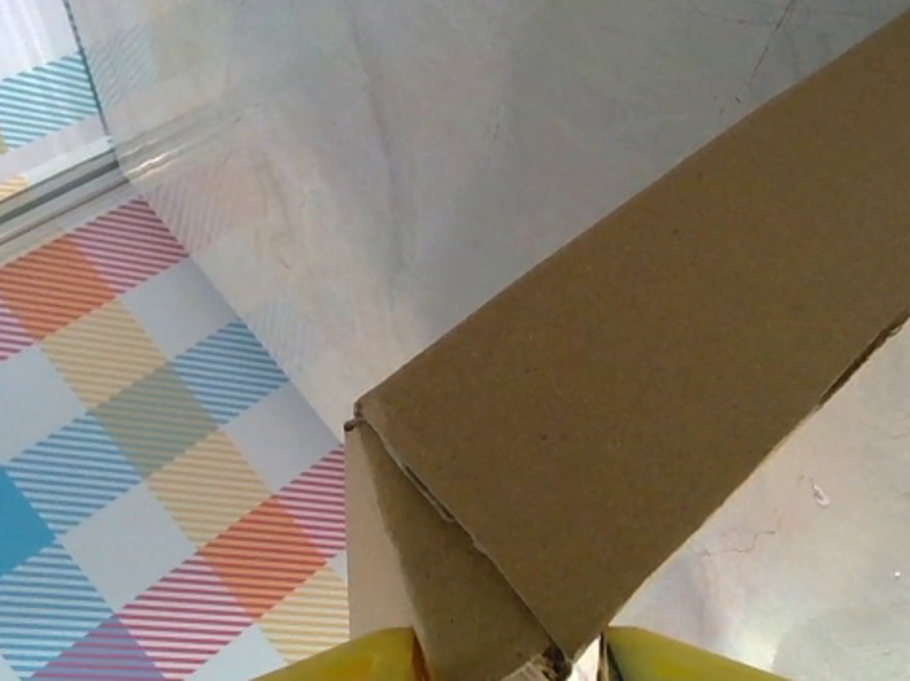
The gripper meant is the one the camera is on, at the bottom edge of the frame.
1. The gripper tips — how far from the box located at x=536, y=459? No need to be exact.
roughly 26 millimeters
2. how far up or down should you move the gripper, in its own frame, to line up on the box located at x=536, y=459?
24 millimeters up
